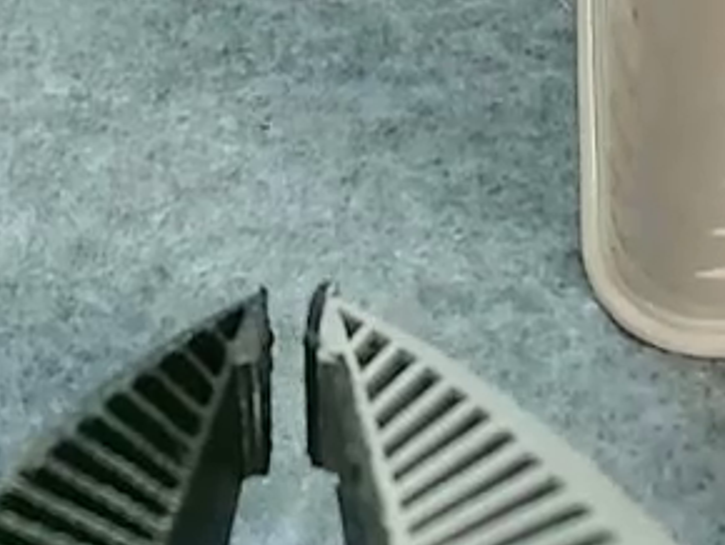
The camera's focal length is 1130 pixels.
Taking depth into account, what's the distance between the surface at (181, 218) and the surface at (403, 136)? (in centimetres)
4.3
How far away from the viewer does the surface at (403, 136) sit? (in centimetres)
20.0
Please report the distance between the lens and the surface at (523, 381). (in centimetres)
18.1
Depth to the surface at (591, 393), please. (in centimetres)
17.9
